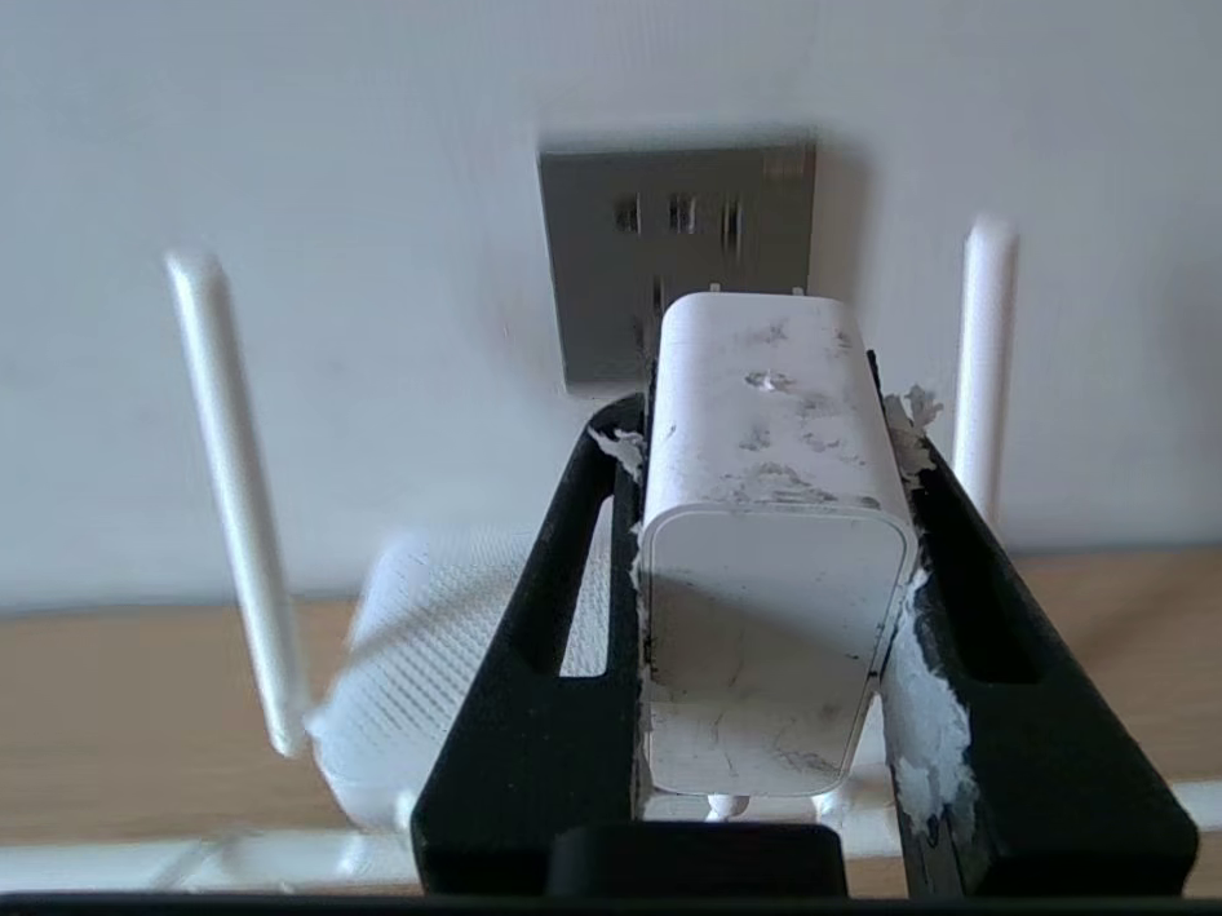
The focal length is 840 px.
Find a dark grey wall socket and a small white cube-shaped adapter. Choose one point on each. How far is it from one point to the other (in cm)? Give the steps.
Dark grey wall socket: at (673, 222), depth: about 26.9 cm
Small white cube-shaped adapter: at (776, 562), depth: about 8.7 cm
Offset across the image: about 8.8 cm
Depth offset = 26.9 - 8.7 = 18.2 cm
Total distance = sqrt(offset across the image^2 + depth offset^2) = sqrt(8.8^2 + 18.2^2) = 20.2 cm
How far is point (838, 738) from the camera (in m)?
0.107
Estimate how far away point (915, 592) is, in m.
0.089
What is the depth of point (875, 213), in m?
0.292
